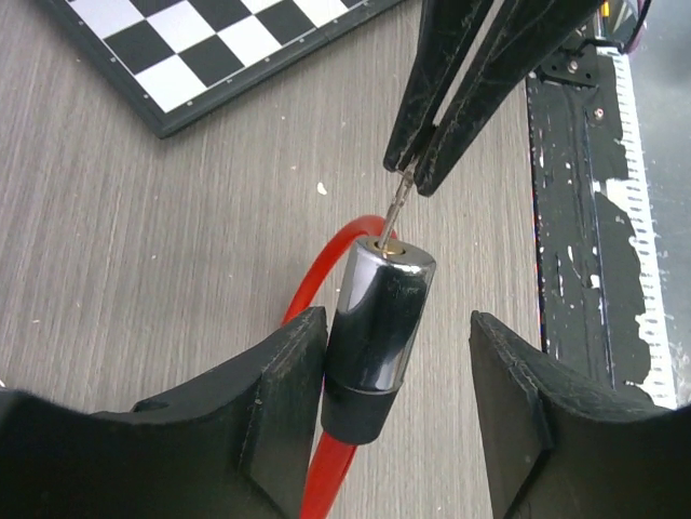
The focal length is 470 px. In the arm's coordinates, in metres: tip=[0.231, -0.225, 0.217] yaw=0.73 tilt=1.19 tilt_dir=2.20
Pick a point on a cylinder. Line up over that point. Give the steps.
Cylinder: pixel (383, 292)
Where the gripper would land: (394, 318)
Offset right in the picture ~ -0.009 m
Offset up in the picture ~ 0.001 m
Picture right, in the arm's axes = (cos(yaw), sin(yaw)) = (cos(0.73), sin(0.73)) = (0.745, 0.667)
Picture up, in the arm's axes = (-sin(yaw), cos(yaw)) = (-0.667, 0.745)
Move = offset right * picture right + offset up * picture up = -0.009 * (0.745, 0.667) + 0.001 * (-0.667, 0.745) = (-0.007, -0.005) m
Target = tip + move = (0.231, -0.225) + (-0.007, -0.005) = (0.224, -0.230) m
Distance to move = sqrt((-0.007)**2 + (-0.005)**2) = 0.009 m
Lined up before the move (within 0.02 m)? 0.009 < 0.02, so yes
